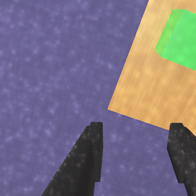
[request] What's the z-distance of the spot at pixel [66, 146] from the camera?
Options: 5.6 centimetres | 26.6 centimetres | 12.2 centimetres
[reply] 26.6 centimetres
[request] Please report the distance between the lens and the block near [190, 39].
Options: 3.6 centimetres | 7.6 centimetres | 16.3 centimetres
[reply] 16.3 centimetres
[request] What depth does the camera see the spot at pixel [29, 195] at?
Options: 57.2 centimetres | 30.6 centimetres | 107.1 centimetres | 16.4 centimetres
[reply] 30.6 centimetres
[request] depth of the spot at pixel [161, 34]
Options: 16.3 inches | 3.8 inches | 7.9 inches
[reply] 7.9 inches
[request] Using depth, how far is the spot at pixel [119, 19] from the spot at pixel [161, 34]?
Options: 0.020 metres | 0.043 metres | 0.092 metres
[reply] 0.043 metres
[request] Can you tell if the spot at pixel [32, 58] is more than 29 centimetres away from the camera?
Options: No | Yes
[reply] No
